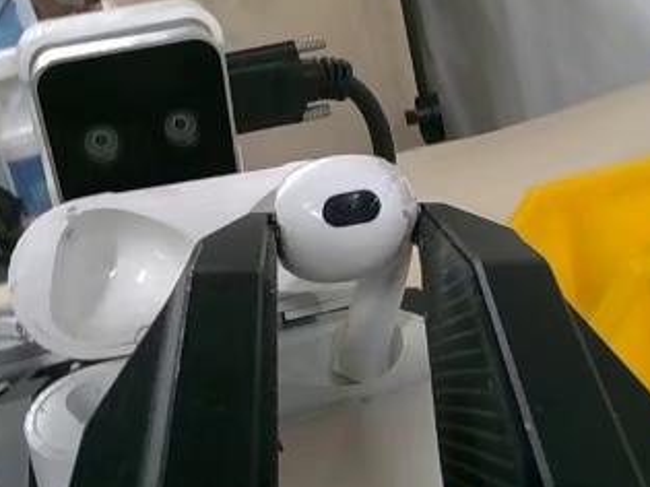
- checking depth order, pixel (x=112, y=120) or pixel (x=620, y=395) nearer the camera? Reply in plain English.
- That would be pixel (x=620, y=395).
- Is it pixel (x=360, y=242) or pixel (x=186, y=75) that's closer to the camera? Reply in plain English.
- Looks like pixel (x=360, y=242).
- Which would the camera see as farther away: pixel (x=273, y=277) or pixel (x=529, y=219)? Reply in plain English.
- Pixel (x=529, y=219).
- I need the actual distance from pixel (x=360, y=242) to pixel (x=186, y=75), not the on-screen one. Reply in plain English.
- Straight line: 0.098 metres.
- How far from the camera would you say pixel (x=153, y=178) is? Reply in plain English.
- About 0.187 metres from the camera.
